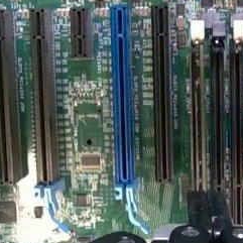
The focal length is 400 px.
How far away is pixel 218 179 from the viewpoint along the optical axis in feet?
0.69

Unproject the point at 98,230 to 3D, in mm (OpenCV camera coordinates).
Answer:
(-12, 59, 225)

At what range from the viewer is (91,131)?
0.714 feet

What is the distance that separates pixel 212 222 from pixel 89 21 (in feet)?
0.40

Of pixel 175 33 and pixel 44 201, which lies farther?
pixel 44 201

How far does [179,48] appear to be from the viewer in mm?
205

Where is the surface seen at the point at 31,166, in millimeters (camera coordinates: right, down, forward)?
(-47, 24, 224)

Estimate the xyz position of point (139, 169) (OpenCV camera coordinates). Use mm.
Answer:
(10, 25, 217)

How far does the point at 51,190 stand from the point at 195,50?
102mm

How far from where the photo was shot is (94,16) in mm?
209

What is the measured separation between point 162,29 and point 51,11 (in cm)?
6.0

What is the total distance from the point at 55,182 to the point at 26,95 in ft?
0.16

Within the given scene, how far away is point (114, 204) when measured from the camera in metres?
0.22

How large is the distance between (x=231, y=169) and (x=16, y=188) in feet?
0.38

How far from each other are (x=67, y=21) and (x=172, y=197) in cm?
10.9

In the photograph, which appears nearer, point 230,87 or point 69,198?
point 230,87

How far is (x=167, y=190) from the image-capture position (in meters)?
0.22

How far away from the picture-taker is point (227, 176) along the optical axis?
8.19 inches

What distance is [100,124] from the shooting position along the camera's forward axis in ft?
0.71

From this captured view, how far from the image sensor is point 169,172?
209 millimetres
